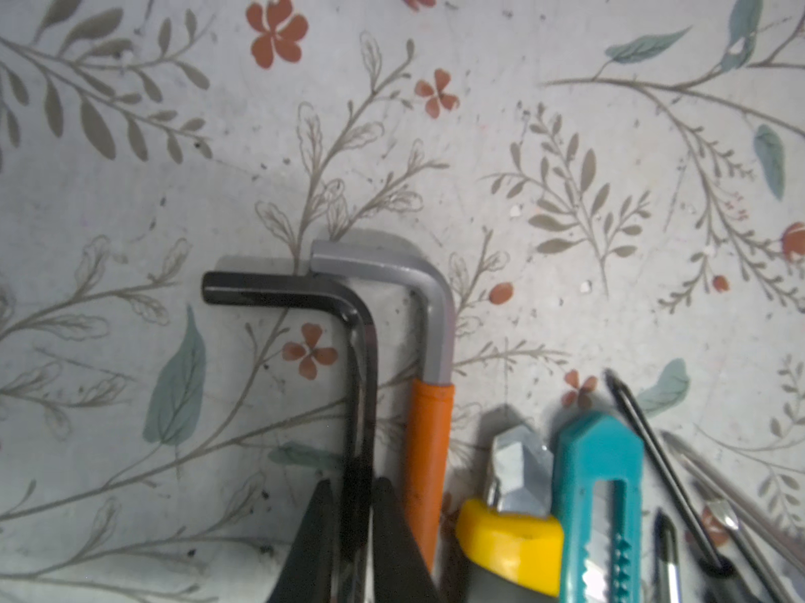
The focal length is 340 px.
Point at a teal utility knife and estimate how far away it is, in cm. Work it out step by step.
Position in the image: (600, 449)
Endpoints: (552, 508), (640, 510)
Apparent size = √((640 − 552)² + (510 − 508)²) = 88 px
Physical size ≈ 2.5 cm
Depth = focal length × physical size ÷ apparent size = 340 × 2.5 ÷ 88 = 9.7 cm
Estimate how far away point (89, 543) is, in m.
0.091
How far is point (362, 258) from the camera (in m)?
0.090
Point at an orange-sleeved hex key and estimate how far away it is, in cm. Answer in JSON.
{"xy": [339, 260], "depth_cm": 8.9}
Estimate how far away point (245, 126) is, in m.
0.090
